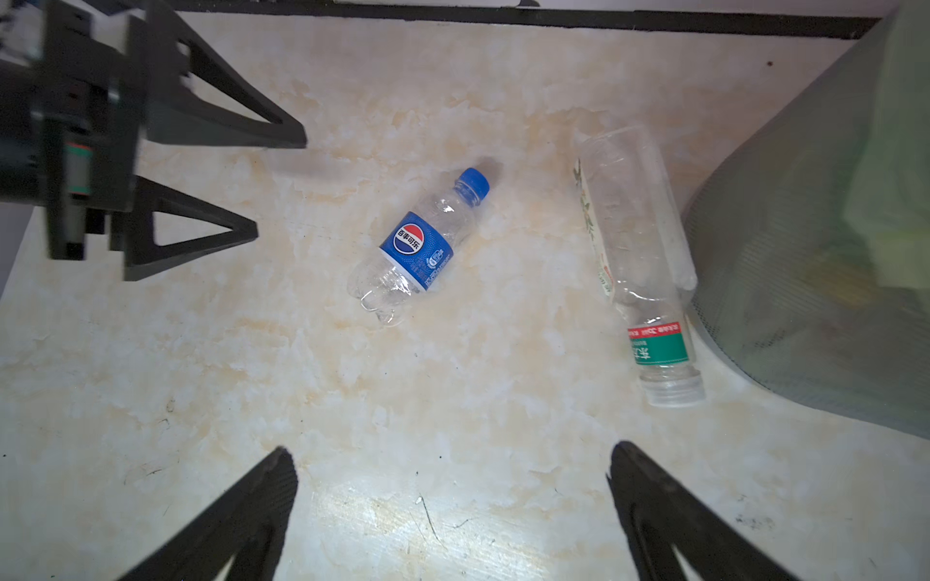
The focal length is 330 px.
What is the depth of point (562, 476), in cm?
28.2
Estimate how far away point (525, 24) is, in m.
0.362
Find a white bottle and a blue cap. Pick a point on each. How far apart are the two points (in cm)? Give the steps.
White bottle: at (395, 273), depth: about 29.6 cm
Blue cap: at (470, 178), depth: about 30.3 cm
Offset across the image: about 10.7 cm
Depth offset = 30.3 - 29.6 = 0.7 cm
Straight-line distance = sqrt(offset across the image^2 + depth offset^2) = sqrt(10.7^2 + 0.7^2) = 10.7 cm
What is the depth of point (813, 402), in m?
0.226
